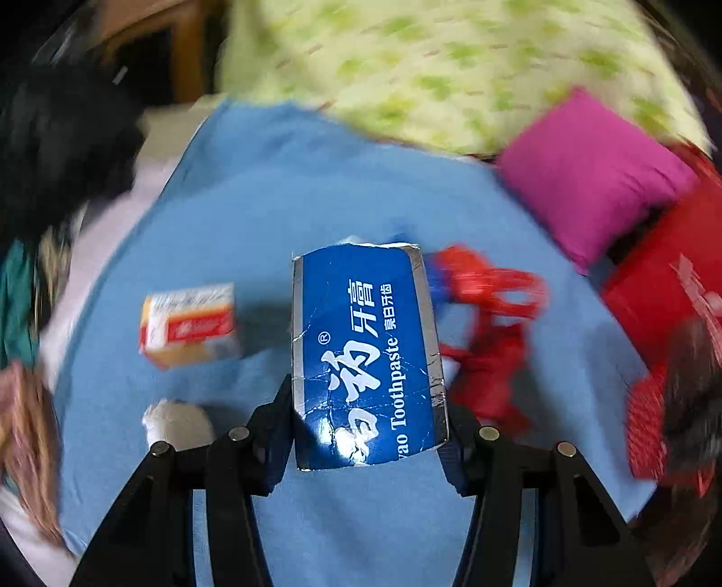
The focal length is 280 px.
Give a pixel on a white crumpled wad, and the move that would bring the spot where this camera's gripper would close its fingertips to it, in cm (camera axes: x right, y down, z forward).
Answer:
(178, 422), offset (-11.7, 3.8, 1.0)

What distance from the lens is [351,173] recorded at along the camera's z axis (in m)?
0.423

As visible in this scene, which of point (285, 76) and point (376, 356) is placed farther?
point (285, 76)

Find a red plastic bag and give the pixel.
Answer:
[492, 325]

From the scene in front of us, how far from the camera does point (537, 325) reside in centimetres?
27.4

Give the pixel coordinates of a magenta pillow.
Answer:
(591, 181)

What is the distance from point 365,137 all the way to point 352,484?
0.625 m

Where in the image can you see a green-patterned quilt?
(442, 68)

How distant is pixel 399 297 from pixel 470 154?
772mm

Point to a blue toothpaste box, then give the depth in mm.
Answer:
(366, 352), 92 mm

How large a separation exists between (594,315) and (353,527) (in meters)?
0.429

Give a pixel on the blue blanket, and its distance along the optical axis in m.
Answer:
(280, 199), 0.358 m

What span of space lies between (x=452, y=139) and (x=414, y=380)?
0.782 metres

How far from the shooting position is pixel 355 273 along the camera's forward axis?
10.4cm

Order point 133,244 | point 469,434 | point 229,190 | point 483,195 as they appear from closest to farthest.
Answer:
point 469,434
point 133,244
point 229,190
point 483,195

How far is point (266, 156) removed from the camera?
1.382ft

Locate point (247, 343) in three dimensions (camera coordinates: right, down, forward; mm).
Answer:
(-99, 29, 228)

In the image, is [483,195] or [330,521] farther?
[483,195]

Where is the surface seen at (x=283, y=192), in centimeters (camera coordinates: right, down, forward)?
(-11.3, -17.2, 37.0)

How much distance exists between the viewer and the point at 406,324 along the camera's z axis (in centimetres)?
9.6

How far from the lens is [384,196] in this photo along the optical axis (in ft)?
1.273

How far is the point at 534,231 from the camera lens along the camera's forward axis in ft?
1.341

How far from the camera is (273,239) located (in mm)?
306
